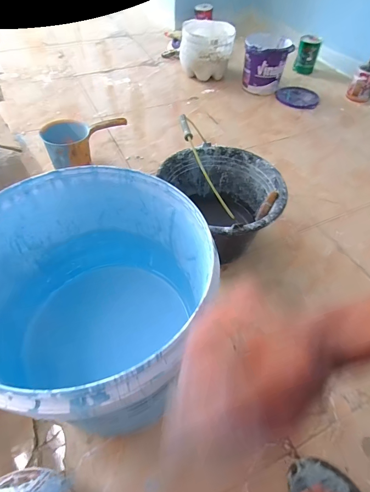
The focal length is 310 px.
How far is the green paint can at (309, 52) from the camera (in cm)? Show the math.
Opposite edges: (312, 35), (302, 74)
Physical span ≈ 19.5 cm
Span in pixels = √((312 − 302)² + (74 − 35)²) = 40 px
Depth = focal length × physical span / span in pixels = 310 × 19.5 / 40 = 151.1 cm
